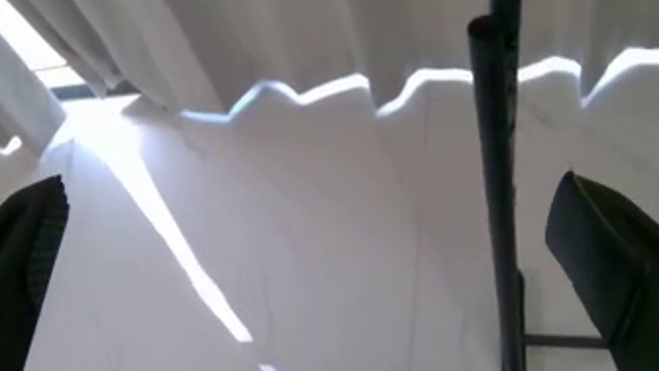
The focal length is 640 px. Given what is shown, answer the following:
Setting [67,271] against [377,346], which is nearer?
[377,346]

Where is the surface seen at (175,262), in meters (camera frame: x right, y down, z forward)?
(-0.337, 0.167, 1.358)

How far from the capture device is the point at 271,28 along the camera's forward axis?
1.401m

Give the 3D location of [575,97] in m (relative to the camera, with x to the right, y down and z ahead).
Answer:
(0.492, -0.177, 1.363)

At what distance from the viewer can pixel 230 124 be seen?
1.546m

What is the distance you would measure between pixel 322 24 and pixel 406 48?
0.619 feet

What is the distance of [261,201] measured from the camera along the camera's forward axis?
4.588ft

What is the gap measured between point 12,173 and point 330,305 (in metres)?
0.975

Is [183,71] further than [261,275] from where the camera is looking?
Yes

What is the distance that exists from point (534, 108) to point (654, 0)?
28.0cm

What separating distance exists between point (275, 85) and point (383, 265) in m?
0.560

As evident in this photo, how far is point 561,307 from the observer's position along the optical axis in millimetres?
1117

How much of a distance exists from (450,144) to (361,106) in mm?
229

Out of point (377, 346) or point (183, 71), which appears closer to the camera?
point (377, 346)

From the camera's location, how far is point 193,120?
158.6 centimetres

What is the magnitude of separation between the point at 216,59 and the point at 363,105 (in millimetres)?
354

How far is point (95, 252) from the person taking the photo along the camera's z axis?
142.2 cm

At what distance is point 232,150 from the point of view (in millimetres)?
1501

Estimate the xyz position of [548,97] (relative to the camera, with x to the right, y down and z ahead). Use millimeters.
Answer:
(444, -180, 1379)

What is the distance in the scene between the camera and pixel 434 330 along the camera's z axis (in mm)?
1145

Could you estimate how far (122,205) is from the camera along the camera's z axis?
1484 millimetres
